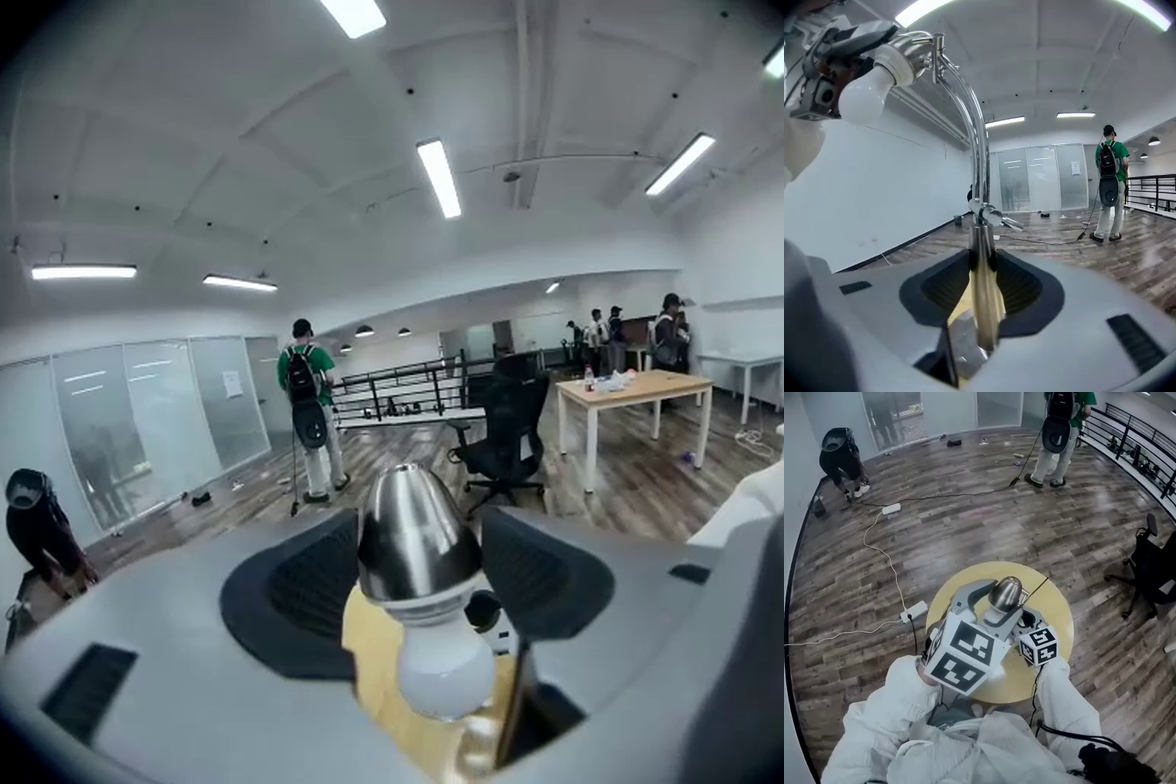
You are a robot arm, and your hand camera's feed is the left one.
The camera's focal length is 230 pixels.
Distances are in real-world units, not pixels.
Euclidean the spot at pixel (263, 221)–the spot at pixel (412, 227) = 2.4 meters
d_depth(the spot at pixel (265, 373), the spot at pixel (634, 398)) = 3.5 meters
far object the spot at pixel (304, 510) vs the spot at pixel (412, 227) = The spot at pixel (412, 227)
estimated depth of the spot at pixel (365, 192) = 2.7 meters
